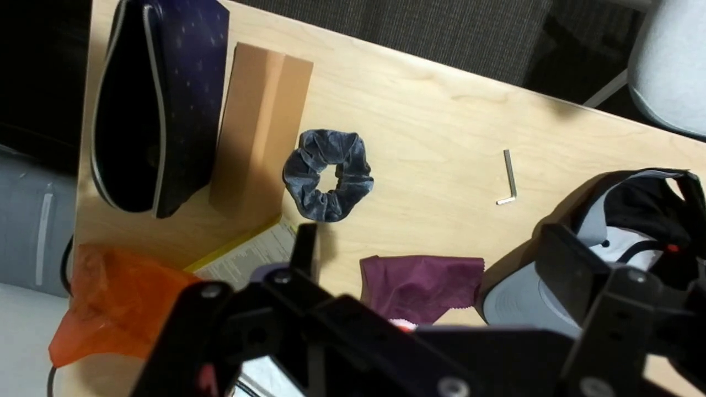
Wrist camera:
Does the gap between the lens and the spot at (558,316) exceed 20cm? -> Yes.
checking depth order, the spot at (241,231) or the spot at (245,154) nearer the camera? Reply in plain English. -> The nearer one is the spot at (245,154).
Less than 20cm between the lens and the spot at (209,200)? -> No.
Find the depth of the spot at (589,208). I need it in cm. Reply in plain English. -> It's roughly 41.1cm from the lens.
